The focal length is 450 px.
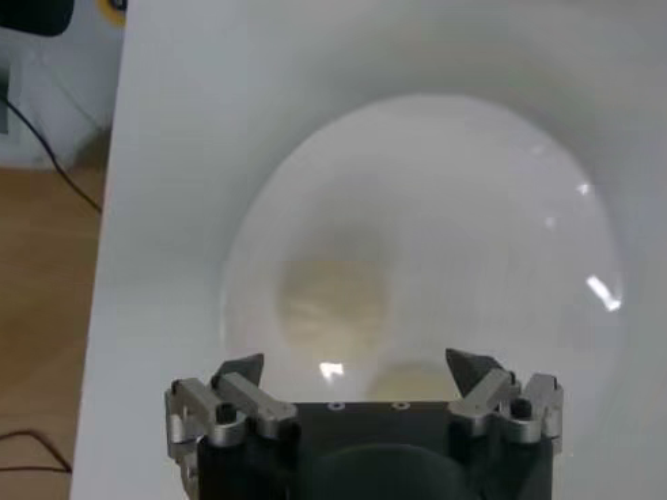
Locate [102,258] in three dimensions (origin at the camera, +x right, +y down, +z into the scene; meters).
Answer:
(-0.161, 0.006, 0.311)

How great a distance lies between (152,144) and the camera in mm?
311

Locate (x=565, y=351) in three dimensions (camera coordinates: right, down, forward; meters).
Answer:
(0.195, 0.085, 0.371)

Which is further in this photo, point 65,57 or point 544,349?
point 65,57

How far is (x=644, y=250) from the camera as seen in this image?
0.39 metres

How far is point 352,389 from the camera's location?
0.34 m

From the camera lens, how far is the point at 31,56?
74.2 centimetres

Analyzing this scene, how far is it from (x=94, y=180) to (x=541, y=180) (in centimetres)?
96.6

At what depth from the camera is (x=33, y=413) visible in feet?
3.41

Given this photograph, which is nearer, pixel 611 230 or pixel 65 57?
pixel 611 230

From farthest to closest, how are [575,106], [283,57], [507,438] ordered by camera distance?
[575,106]
[283,57]
[507,438]

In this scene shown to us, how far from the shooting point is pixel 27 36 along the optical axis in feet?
2.41

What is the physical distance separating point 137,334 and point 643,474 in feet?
1.50

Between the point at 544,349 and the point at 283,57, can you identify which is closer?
the point at 283,57

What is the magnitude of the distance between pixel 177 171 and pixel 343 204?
0.12m

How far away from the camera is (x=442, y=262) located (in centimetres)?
34.7

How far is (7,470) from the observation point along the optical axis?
103.9cm

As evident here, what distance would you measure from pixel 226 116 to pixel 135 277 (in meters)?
0.13

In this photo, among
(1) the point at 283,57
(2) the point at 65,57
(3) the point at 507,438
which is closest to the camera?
(3) the point at 507,438

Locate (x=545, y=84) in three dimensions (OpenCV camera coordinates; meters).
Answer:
(0.171, -0.133, 0.359)

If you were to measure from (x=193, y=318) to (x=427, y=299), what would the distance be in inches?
6.92

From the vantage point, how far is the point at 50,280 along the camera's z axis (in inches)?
40.45

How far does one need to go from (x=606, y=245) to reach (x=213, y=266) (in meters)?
0.31
